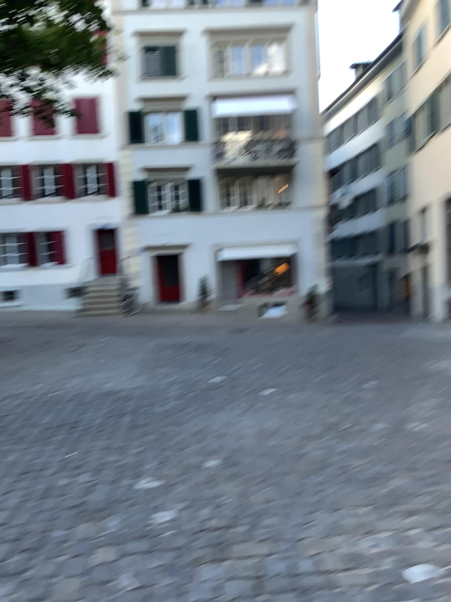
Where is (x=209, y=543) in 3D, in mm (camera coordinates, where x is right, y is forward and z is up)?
(-75, 2412, -1205)

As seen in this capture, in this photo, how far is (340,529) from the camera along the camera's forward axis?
2529 mm

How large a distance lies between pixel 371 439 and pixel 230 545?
1845mm

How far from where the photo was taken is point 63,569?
7.45 ft

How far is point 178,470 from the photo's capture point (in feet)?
10.9

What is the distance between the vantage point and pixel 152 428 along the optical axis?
4.19 meters

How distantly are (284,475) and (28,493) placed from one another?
1591 millimetres

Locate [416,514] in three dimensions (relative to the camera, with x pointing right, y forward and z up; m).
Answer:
(1.02, 2.66, -1.18)

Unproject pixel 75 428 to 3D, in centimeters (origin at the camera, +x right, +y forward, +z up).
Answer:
(-126, 422, -113)

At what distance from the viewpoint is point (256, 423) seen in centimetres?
434

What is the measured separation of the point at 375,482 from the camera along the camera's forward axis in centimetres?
308

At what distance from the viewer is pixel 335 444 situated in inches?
149

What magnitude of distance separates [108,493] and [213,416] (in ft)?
5.43

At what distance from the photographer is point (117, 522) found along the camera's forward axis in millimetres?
2650

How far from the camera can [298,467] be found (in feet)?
11.0
